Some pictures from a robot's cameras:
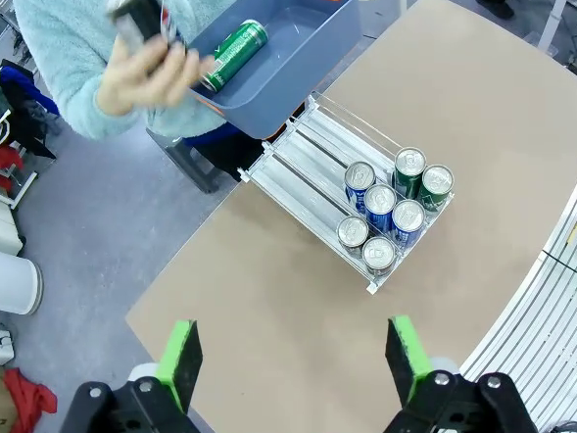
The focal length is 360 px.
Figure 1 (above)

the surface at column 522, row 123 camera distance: 0.647 metres
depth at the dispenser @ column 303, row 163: 0.747 metres
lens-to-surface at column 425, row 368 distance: 0.105 metres
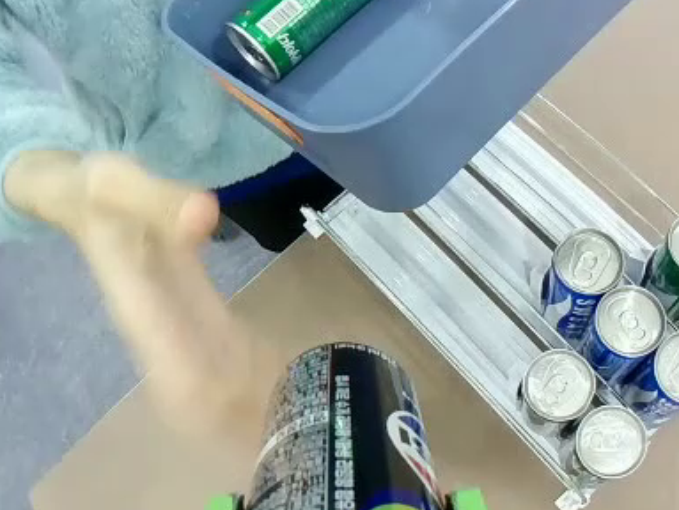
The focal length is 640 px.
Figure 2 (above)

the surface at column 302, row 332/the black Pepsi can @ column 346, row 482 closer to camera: the black Pepsi can @ column 346, row 482
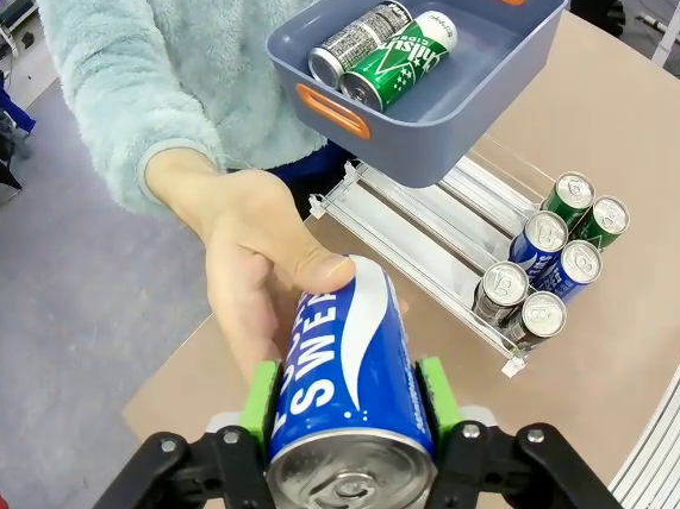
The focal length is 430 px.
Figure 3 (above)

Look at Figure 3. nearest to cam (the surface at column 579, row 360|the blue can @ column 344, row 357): the blue can @ column 344, row 357
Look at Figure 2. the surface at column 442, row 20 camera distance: 0.417 metres
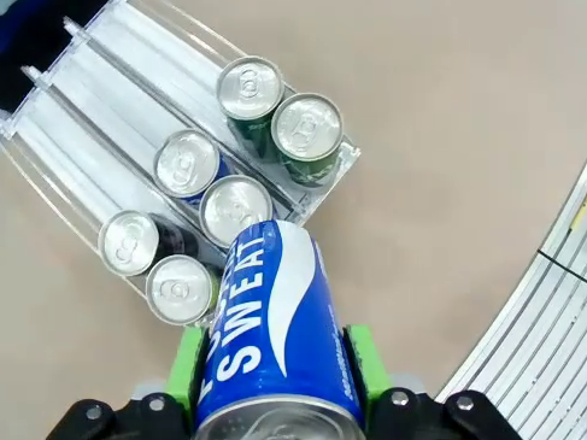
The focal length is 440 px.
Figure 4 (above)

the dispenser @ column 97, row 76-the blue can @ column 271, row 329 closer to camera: the blue can
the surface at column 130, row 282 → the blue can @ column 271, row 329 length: 0.323 metres
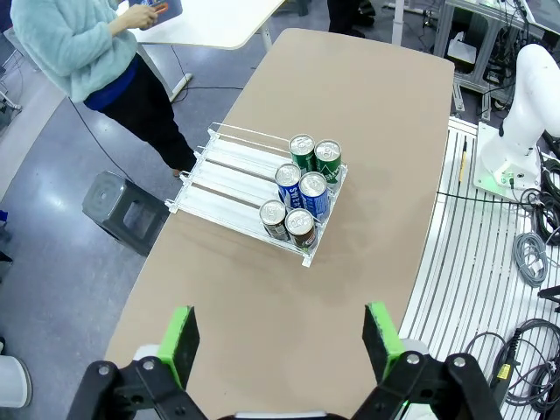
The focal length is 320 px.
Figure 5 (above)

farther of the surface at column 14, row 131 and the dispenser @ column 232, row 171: the surface at column 14, row 131
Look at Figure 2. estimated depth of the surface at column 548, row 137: 0.629 metres
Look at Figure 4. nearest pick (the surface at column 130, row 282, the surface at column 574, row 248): the surface at column 130, row 282
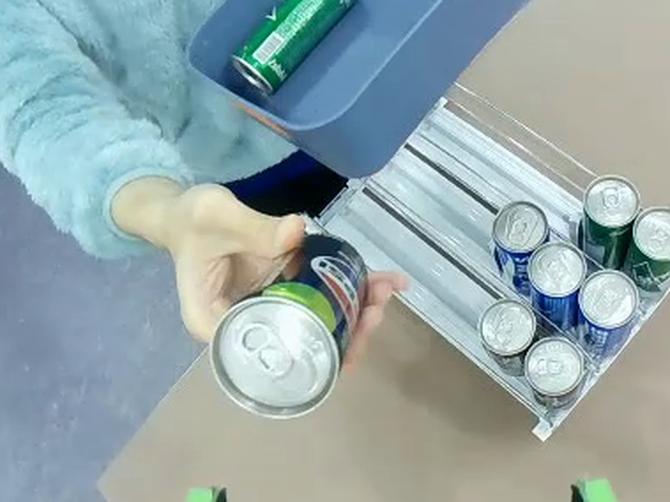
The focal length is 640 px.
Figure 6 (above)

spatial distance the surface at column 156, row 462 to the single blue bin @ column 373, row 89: 0.543 metres
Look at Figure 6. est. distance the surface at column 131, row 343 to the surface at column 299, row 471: 1.353 metres
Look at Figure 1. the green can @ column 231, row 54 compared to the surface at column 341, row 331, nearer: the green can @ column 231, row 54
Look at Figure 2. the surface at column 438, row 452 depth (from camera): 0.546 metres
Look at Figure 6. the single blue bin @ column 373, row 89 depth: 0.456 metres
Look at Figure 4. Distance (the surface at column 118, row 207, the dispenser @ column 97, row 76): 0.170 metres
